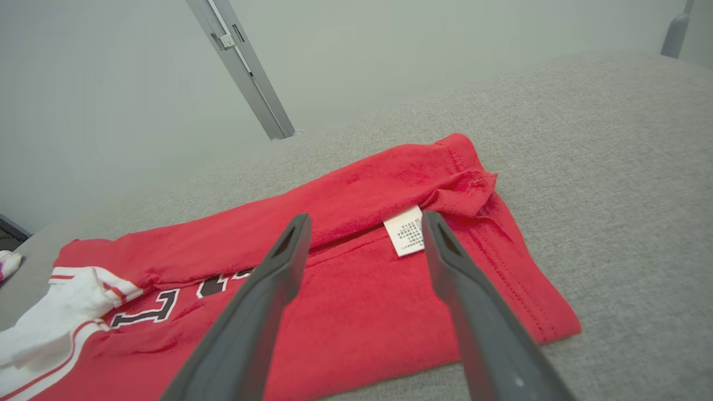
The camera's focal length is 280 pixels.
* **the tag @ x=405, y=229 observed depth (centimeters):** 17.8
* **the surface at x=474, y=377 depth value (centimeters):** 6.4
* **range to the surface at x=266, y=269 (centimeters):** 7.8
